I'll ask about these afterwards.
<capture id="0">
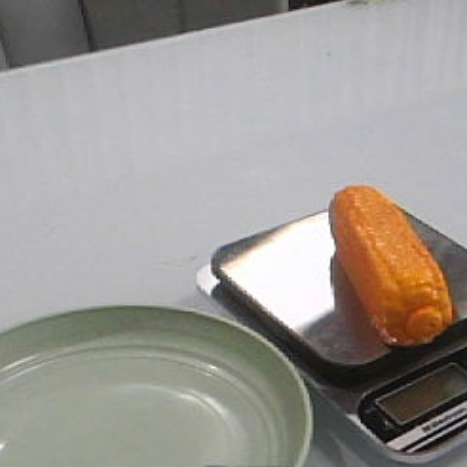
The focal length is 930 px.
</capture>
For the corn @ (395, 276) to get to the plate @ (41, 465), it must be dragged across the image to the left.
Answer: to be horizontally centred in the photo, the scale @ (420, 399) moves left.
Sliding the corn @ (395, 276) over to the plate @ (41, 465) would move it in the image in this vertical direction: down.
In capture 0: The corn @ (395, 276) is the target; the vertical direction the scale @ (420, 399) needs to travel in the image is up.
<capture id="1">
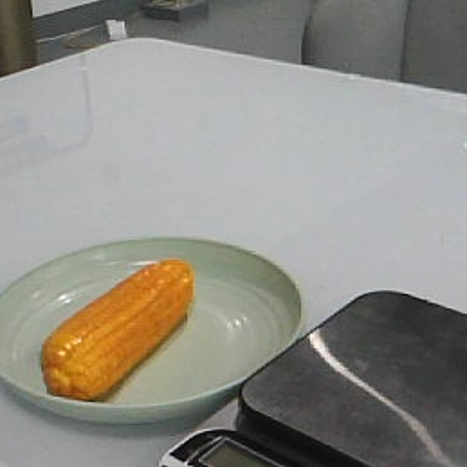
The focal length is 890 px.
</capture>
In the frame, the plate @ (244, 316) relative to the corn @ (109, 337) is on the right.
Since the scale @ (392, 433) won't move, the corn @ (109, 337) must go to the right in the image to meet it.
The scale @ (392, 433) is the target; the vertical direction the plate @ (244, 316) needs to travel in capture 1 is down.
